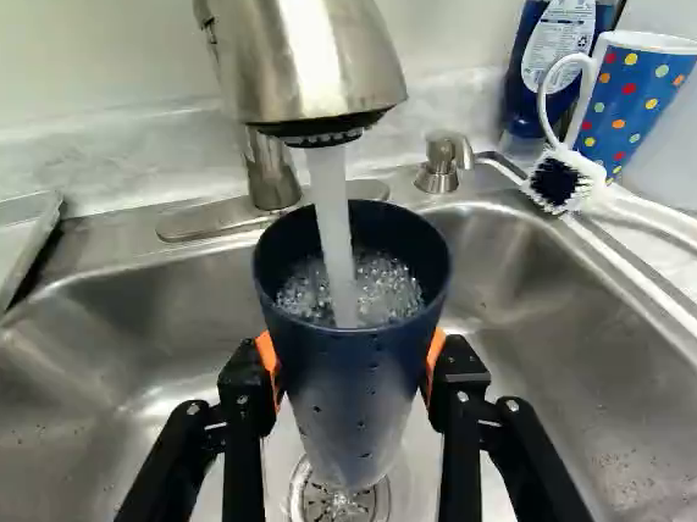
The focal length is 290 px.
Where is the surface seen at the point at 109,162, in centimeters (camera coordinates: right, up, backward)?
(-27.1, 11.1, -33.1)

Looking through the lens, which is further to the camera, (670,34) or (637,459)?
(670,34)

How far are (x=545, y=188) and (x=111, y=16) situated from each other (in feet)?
1.498

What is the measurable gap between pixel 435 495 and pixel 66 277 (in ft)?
1.447

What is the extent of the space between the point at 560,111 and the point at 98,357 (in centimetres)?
59.6

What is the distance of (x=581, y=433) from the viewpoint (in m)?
0.302

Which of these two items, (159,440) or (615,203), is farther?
(615,203)

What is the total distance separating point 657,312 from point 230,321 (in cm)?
41.5

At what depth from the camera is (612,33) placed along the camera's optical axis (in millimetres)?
280

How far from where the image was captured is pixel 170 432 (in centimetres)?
10.8

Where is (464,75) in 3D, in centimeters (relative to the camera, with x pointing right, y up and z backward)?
(14.8, 23.8, -37.8)

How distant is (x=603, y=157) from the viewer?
0.311 m

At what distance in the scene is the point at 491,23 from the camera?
1.181 ft

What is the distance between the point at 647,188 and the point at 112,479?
0.684 meters

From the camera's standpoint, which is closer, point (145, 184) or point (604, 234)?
point (604, 234)

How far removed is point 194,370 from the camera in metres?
0.380

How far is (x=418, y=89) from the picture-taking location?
1.202ft

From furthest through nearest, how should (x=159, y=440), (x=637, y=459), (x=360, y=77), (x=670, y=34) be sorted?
(x=670, y=34), (x=637, y=459), (x=159, y=440), (x=360, y=77)

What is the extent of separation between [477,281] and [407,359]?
0.329 meters

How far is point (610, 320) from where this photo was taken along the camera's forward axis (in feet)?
0.823

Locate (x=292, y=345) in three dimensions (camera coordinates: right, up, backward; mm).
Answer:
(-18, -27, -93)

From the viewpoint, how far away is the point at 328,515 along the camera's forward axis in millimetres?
308

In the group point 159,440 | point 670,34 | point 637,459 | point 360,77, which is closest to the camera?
point 360,77
